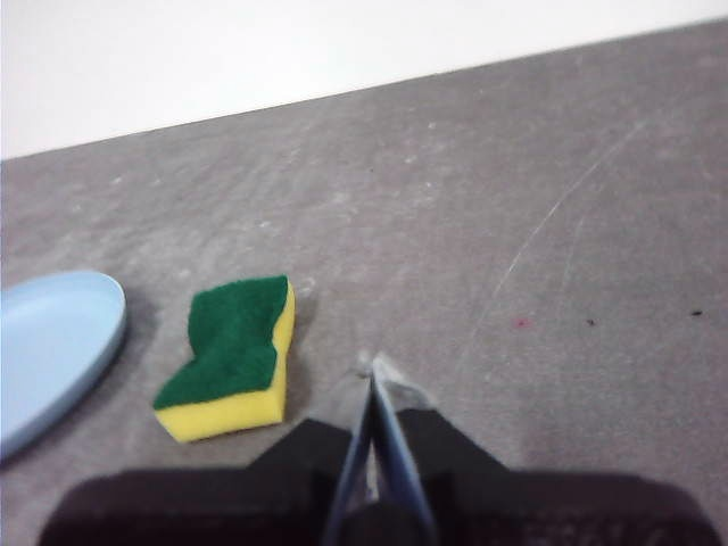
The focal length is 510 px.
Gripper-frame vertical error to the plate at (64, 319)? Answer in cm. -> Down: 11.6 centimeters.
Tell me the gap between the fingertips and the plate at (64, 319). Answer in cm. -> 38.2 centimeters.
